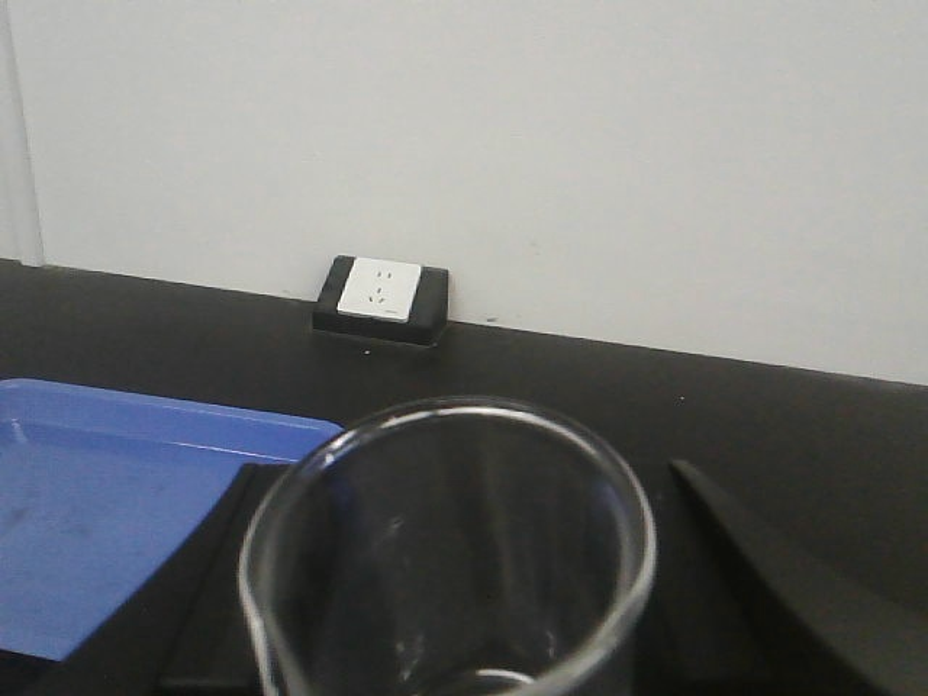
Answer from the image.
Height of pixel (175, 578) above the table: 10.9 inches.
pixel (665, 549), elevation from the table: 11.1 inches.
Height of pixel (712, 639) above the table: 11.2 inches.
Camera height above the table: 13.5 inches.
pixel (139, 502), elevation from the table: 0.0 inches.
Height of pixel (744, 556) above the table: 11.3 inches.
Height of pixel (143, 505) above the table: 0.0 inches.
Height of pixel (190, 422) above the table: 0.9 inches.
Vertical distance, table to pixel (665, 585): 11.1 inches.
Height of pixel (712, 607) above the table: 11.1 inches.
